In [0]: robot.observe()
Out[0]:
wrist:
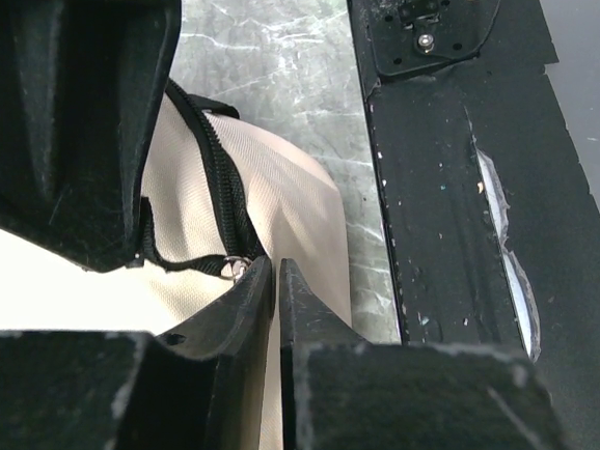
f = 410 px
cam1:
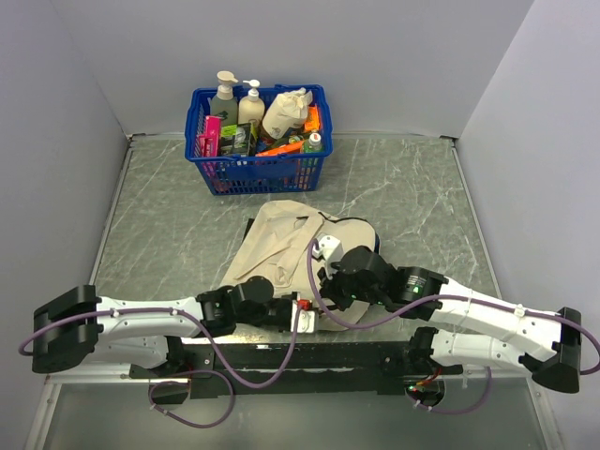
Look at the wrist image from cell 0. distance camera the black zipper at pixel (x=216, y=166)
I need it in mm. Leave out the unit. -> 154
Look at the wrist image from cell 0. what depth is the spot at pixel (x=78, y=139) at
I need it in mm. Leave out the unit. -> 93
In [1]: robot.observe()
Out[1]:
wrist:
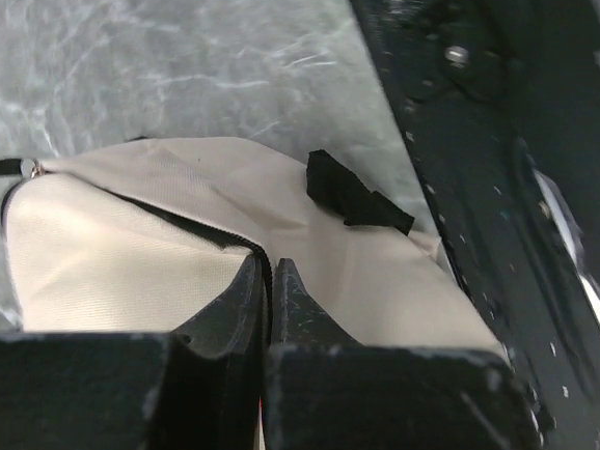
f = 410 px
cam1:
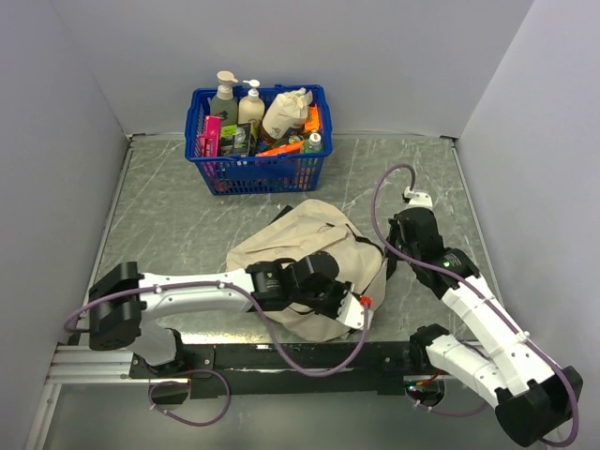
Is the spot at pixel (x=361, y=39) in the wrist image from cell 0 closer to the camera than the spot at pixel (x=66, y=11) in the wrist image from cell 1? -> Yes
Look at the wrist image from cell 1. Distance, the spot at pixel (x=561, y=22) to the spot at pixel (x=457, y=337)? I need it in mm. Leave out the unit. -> 197
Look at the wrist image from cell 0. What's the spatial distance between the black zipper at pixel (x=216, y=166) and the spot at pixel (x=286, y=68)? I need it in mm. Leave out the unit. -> 201
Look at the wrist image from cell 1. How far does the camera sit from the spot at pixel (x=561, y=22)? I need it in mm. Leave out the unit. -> 239
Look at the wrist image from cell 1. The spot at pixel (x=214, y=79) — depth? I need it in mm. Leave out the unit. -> 333
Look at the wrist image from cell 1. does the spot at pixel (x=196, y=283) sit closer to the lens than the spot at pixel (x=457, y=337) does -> Yes
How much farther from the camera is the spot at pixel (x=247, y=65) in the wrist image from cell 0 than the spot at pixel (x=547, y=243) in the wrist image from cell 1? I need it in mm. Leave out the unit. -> 95
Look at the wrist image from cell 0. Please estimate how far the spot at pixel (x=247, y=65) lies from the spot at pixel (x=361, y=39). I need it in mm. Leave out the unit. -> 96
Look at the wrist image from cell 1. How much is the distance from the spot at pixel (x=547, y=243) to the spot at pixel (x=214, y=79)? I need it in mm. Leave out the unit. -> 270
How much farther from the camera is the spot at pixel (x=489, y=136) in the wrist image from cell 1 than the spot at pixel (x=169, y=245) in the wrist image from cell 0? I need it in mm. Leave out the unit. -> 100
